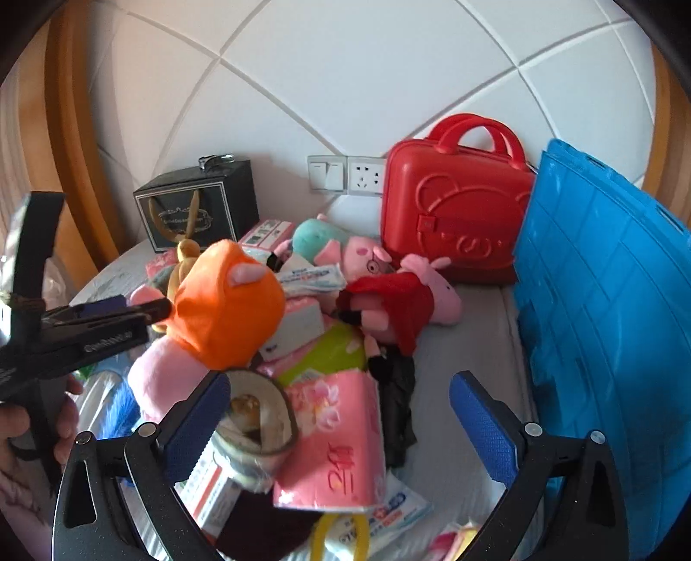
1. Farther one, the pink tissue pack seen at (341, 436) or the surface at (152, 209)?
the surface at (152, 209)
